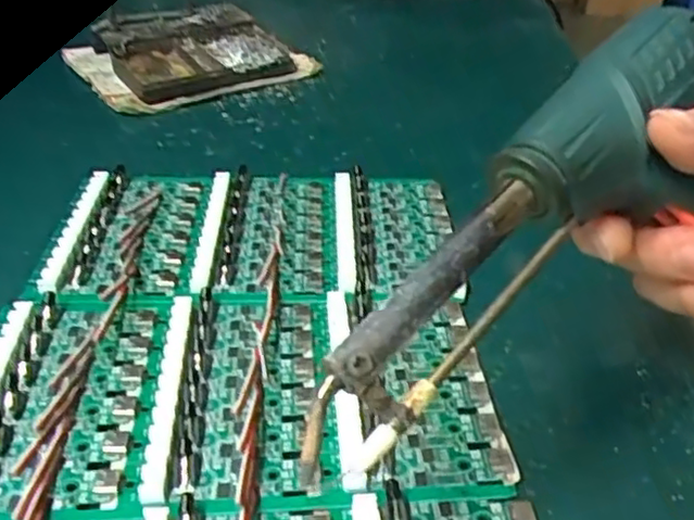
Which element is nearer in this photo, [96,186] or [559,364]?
[559,364]

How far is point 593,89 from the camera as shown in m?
0.22

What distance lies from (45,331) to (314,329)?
0.11m

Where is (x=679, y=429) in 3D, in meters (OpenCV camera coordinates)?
(0.120, 0.061, 0.253)

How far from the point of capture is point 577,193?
21.8 cm

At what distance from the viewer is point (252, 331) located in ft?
0.94

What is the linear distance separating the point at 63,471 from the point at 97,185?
18.0 cm

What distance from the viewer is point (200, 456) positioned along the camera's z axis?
9.30 inches

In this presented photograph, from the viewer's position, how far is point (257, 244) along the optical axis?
0.34 meters

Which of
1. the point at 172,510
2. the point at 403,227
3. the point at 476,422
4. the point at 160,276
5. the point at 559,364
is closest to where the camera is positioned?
the point at 172,510

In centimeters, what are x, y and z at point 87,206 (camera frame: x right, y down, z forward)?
(-13.1, -2.7, 36.4)

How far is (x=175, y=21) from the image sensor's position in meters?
0.53

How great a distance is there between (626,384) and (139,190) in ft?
0.84

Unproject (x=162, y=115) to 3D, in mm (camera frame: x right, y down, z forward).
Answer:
(-116, -91, 451)

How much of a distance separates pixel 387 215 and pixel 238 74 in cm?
18.9

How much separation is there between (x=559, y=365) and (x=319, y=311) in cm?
10.0

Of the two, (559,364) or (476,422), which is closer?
(476,422)

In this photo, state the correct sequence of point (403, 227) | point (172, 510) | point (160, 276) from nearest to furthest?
point (172, 510)
point (160, 276)
point (403, 227)

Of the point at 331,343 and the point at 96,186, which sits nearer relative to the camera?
the point at 331,343

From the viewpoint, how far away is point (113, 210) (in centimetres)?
35.5

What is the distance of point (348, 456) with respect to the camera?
230 mm

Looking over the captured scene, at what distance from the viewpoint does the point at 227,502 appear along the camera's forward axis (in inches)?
8.74

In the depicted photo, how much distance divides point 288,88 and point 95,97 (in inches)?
5.00
